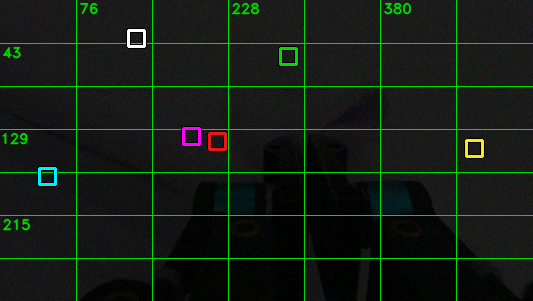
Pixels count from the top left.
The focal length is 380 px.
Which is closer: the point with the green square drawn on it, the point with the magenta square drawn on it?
the point with the magenta square drawn on it

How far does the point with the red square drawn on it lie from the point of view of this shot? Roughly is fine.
16 cm

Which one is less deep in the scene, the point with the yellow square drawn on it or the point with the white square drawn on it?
the point with the yellow square drawn on it

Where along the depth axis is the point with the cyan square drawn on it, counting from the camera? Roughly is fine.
20 cm

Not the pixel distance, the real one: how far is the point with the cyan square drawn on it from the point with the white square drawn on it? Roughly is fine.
11 cm

